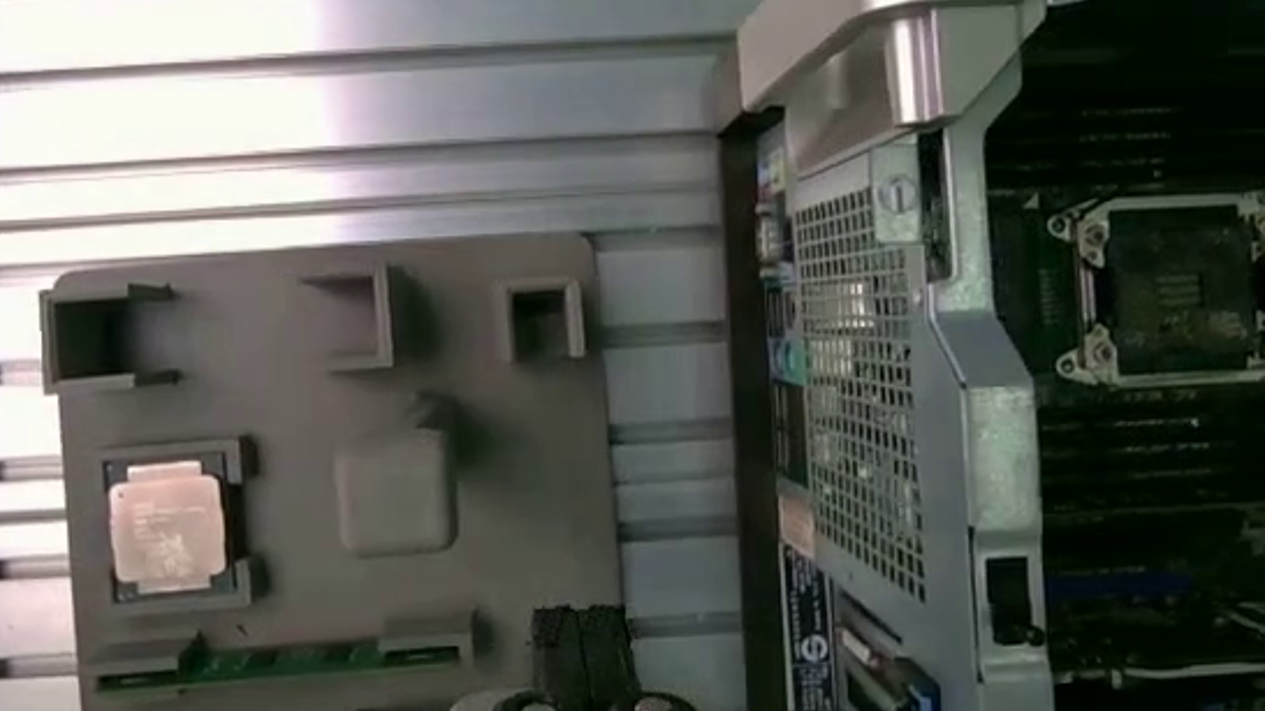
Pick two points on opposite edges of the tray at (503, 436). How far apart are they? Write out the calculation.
Physical size ≈ 21.8 cm
Edges: (69, 550), (613, 497)
Apparent size = √((613 − 69)² + (550 − 497)²) = 547 px
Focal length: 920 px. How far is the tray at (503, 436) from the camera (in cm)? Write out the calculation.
Depth = focal length × physical size ÷ apparent size = 920 × 21.8 ÷ 547 = 36.7 cm
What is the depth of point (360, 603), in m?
0.366
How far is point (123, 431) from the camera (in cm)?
36.6
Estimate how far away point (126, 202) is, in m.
0.376
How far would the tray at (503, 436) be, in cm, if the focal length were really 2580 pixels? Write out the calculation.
Depth = focal length × physical size ÷ apparent size = 2580 × 21.8 ÷ 547 = 102.8 cm
